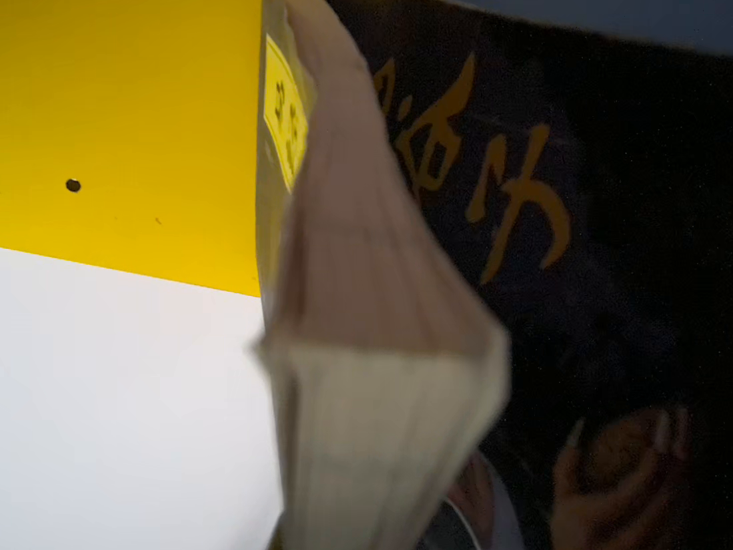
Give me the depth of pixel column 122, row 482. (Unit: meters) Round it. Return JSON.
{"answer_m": 0.42}
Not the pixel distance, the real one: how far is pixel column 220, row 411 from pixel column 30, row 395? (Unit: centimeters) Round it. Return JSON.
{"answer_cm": 16}
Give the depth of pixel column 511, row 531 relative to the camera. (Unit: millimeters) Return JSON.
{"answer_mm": 97}
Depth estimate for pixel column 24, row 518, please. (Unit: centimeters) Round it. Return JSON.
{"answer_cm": 40}
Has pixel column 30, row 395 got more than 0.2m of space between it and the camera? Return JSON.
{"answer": true}
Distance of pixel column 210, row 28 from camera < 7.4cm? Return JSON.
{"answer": false}
